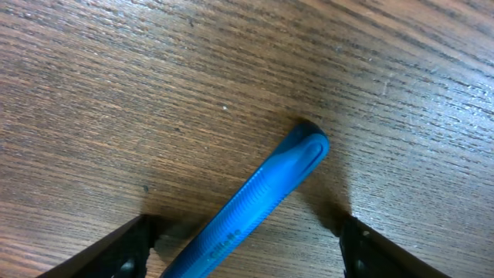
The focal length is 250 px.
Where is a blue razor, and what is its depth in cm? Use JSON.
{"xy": [302, 150], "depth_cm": 6.8}
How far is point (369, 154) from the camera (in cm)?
8.2
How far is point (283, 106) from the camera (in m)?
0.074
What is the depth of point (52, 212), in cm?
9.5
